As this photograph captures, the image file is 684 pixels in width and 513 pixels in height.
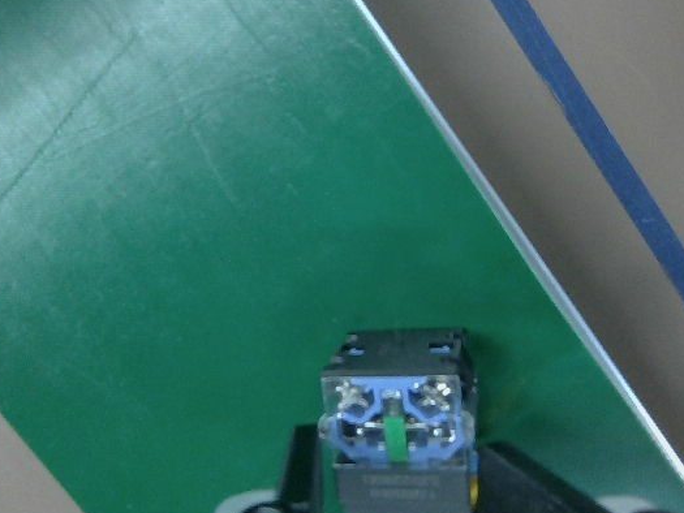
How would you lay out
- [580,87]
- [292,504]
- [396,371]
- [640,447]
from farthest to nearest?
[580,87], [640,447], [396,371], [292,504]

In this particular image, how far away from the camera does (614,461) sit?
162mm

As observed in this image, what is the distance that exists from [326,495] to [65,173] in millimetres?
113

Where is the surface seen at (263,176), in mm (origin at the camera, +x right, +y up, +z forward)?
(-20, 21, 156)

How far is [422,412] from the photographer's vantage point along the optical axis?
13.9 centimetres

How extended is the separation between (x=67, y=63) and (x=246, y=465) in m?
0.12

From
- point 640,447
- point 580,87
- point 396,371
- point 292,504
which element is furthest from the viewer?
point 580,87

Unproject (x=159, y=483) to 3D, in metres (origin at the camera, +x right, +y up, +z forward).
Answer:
(-0.052, -0.065, 0.178)

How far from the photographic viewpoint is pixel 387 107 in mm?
149

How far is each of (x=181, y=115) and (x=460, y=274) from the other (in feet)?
0.27

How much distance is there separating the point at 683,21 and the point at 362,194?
0.13 meters

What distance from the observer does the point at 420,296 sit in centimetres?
15.8

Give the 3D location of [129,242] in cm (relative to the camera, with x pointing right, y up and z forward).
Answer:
(-5.7, 0.4, 16.4)

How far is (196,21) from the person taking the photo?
0.15 metres

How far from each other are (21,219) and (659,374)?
0.725 feet

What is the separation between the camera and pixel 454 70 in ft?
0.69

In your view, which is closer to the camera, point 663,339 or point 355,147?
point 355,147

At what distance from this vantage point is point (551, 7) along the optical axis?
20.3cm

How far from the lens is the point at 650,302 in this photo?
220 millimetres

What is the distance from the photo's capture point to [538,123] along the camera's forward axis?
21.1 centimetres

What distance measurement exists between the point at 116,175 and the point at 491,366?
111mm

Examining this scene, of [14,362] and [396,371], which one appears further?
[14,362]

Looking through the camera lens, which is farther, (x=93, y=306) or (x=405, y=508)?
(x=93, y=306)
